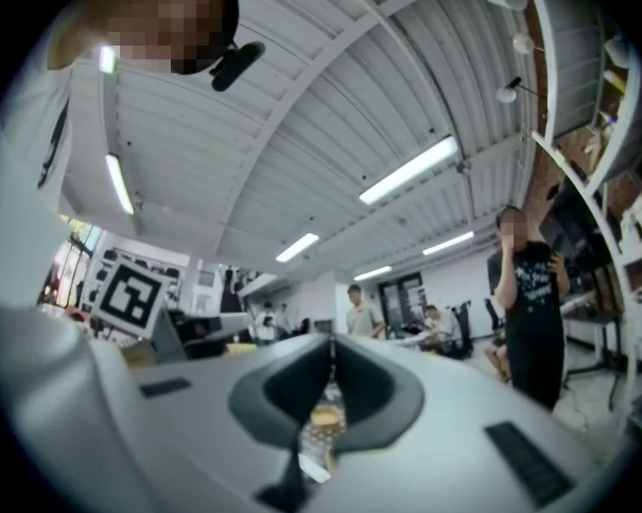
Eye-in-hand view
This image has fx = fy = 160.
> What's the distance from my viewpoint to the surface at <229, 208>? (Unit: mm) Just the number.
2162
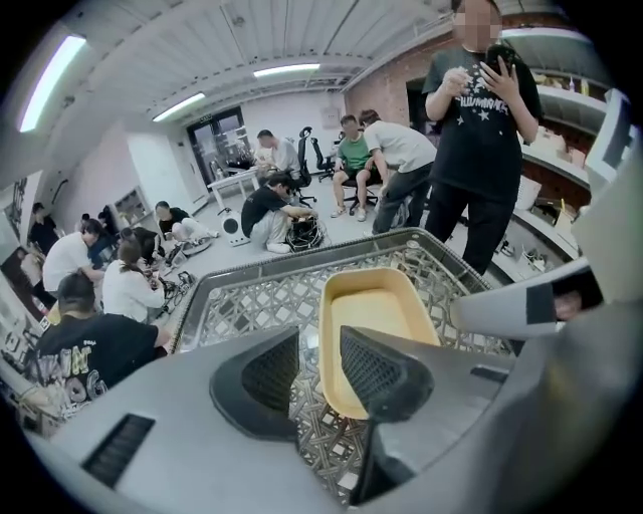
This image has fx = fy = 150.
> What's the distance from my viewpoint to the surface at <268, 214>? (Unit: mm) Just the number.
1339
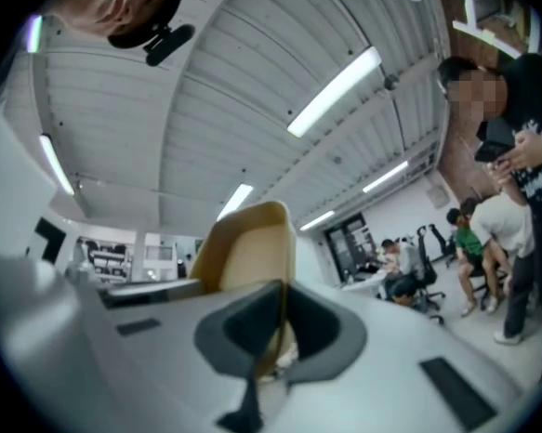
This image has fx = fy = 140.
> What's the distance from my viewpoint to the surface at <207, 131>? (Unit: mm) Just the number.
1533
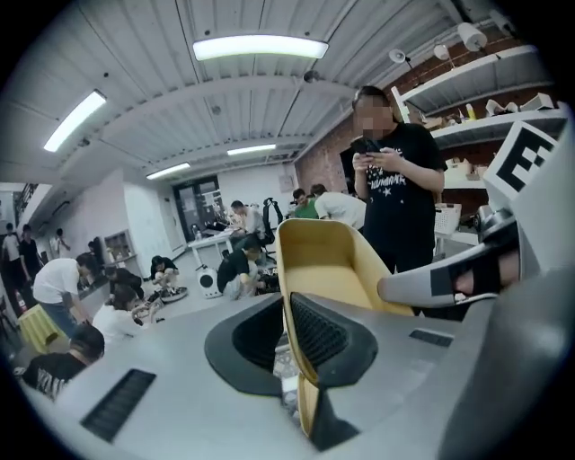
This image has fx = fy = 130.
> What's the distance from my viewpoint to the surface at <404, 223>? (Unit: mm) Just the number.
481
